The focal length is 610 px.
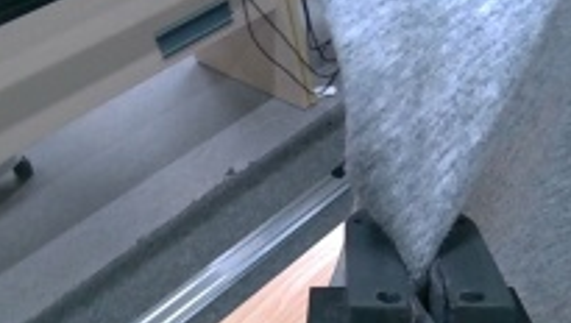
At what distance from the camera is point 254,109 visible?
6.081 feet

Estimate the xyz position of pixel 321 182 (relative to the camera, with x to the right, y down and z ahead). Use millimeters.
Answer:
(94, 54, 1527)

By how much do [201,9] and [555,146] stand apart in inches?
56.33

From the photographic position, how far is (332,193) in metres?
1.488

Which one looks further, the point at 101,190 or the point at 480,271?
the point at 101,190

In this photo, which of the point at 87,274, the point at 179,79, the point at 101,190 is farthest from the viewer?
the point at 179,79

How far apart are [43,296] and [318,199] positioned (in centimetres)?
67.2

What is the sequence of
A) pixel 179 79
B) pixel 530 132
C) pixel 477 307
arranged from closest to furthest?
pixel 477 307
pixel 530 132
pixel 179 79

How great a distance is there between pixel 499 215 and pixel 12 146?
1.324 metres

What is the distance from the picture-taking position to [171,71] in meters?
2.143

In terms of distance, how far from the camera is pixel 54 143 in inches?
75.56

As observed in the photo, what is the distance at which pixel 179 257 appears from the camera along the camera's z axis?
1416mm

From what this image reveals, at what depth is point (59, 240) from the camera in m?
1.554

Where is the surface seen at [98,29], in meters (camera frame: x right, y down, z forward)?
(-0.387, -0.274, 1.344)

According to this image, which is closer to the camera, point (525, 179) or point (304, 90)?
point (525, 179)

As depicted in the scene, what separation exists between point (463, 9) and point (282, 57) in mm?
1673

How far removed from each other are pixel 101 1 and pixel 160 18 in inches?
5.57

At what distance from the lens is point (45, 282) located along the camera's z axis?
1445 millimetres

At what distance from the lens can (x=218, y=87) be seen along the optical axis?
1995 millimetres

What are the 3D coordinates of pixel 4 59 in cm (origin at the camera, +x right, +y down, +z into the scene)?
(-53.8, -19.2, 124.3)

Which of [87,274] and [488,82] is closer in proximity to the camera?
[488,82]

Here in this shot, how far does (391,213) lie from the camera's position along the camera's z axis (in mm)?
95

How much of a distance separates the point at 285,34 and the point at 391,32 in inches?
64.39
